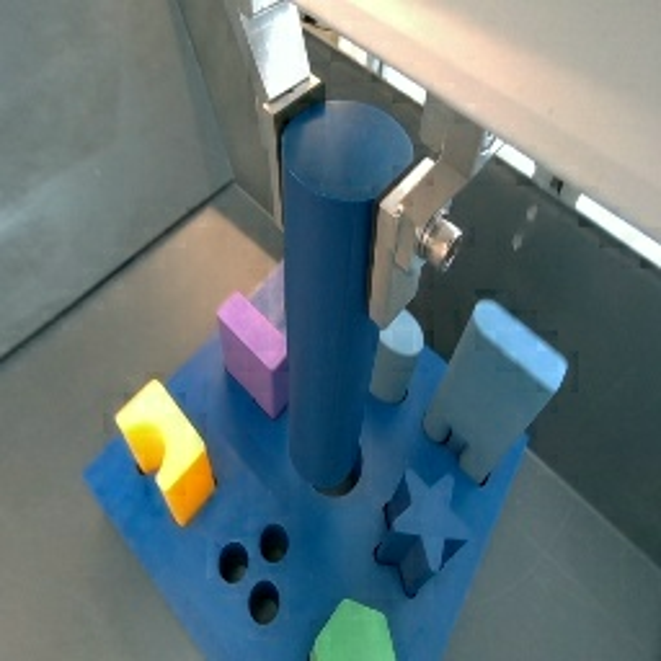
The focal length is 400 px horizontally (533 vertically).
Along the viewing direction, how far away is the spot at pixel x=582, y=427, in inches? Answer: 12.7 inches.
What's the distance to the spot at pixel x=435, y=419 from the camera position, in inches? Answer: 11.2 inches.
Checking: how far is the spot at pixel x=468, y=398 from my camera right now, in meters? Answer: 0.252 meters.
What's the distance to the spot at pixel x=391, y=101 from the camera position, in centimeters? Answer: 33.3 centimeters.
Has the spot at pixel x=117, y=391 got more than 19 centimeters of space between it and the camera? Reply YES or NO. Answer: YES.
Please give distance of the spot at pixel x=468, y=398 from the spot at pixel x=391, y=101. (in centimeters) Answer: 19.5 centimeters.
